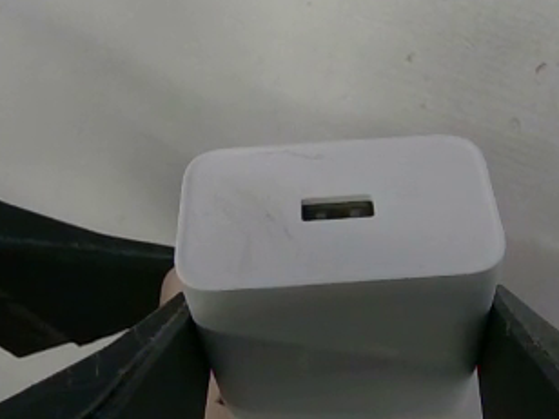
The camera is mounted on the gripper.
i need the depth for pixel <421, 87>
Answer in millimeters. Around 231 mm
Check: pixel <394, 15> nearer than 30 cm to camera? Yes
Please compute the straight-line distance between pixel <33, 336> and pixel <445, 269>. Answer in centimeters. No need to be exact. Around 14 cm
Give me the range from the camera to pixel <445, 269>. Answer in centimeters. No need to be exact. Around 11 cm
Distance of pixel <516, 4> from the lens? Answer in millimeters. Around 208 mm
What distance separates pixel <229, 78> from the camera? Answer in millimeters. Around 280 mm
